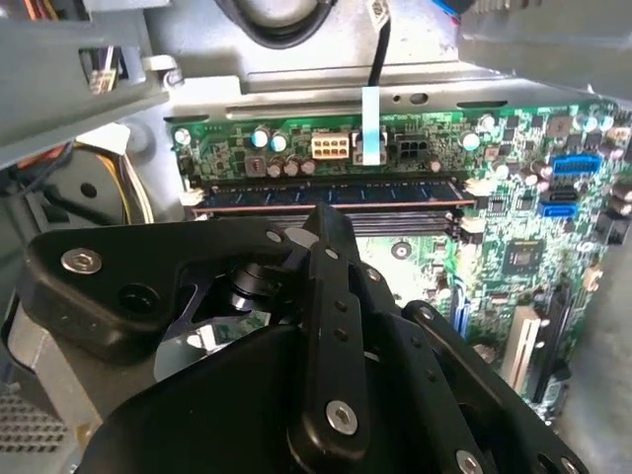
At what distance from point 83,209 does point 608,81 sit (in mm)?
264

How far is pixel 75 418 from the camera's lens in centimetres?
6.2

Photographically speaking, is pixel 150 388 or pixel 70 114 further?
pixel 70 114

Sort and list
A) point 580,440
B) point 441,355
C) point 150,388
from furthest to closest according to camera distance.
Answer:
point 580,440 → point 441,355 → point 150,388

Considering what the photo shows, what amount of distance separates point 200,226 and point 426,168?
143 mm

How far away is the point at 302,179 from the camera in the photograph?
0.21 metres

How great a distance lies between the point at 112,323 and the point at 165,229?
0.109 feet

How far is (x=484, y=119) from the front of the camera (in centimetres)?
19.2

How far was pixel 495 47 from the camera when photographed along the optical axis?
144mm

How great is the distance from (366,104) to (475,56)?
0.05m

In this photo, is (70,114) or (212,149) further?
(212,149)

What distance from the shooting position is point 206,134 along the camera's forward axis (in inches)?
8.14

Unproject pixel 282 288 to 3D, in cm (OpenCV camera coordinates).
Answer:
(-0.9, 1.5, 11.3)

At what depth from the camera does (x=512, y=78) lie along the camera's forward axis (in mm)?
194

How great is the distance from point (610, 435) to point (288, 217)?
0.768 ft

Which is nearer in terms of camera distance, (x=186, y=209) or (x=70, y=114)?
(x=70, y=114)

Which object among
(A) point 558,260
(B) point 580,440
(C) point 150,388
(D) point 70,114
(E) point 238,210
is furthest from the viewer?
(B) point 580,440

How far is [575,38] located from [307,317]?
0.09 metres

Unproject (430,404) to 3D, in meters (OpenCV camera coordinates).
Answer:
(0.021, 0.031, 0.073)

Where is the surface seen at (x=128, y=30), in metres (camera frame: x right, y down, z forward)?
(-0.083, -0.092, 0.172)

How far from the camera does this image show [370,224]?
0.22 meters

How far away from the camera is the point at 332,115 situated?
0.669 feet

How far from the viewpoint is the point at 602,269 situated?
0.23m
